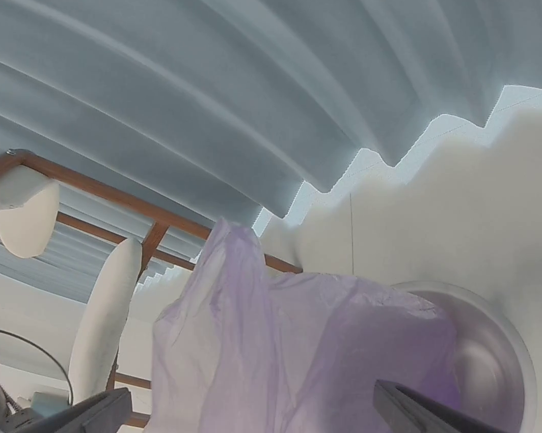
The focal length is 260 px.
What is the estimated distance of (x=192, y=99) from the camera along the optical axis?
0.550 m

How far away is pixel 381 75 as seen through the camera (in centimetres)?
43.6

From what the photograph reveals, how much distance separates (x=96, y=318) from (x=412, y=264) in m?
0.583

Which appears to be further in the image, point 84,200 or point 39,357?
point 39,357

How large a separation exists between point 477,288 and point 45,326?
14.897 ft

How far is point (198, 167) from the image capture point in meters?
0.646

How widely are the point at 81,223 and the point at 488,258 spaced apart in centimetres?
94.7

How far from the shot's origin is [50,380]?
2.372m

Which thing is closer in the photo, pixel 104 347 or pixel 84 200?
pixel 104 347

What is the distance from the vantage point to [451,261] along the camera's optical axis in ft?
1.377

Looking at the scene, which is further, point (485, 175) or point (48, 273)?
point (48, 273)

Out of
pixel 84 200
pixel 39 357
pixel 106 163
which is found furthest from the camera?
pixel 39 357

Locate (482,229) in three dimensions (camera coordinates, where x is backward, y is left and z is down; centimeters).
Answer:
(-40.2, -37.7, 0.9)

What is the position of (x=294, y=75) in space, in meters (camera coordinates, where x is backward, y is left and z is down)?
(-0.497, -0.047, -0.276)

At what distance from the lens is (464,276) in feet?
1.279

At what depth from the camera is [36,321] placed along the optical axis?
273.8 cm

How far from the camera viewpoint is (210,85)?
1.511 ft

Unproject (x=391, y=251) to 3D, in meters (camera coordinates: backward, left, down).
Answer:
(-0.524, -0.252, 0.067)

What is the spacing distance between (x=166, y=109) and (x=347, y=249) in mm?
521

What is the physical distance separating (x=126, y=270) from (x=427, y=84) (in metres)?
0.644

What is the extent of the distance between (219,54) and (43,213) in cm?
53.2

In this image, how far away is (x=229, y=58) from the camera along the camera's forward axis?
451mm

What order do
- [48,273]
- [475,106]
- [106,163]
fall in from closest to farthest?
[475,106]
[106,163]
[48,273]
